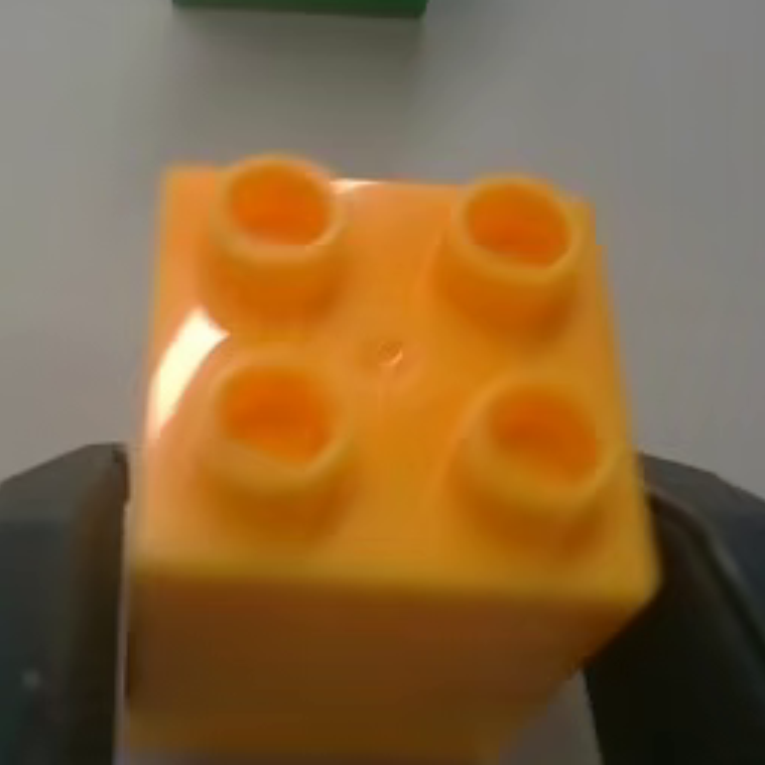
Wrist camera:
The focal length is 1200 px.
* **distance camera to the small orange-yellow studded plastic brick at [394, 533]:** 76 mm
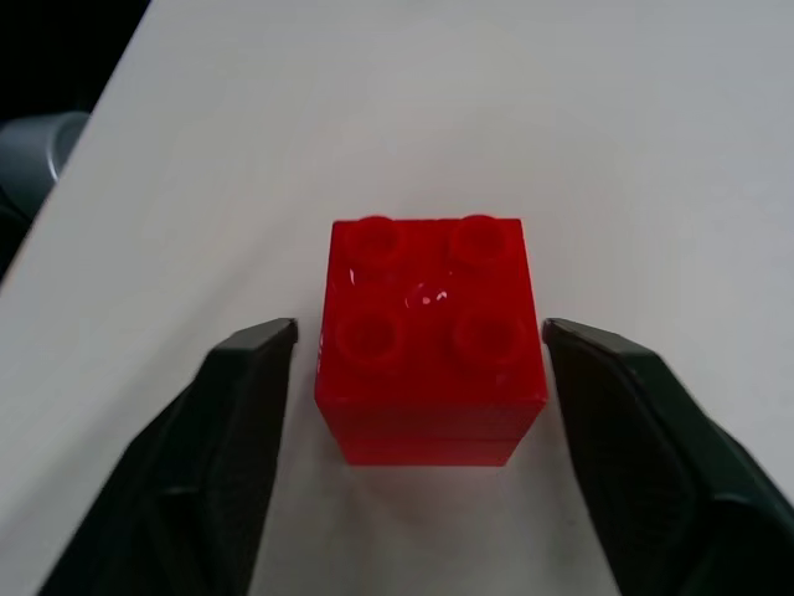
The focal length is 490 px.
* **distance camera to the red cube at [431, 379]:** 76 mm
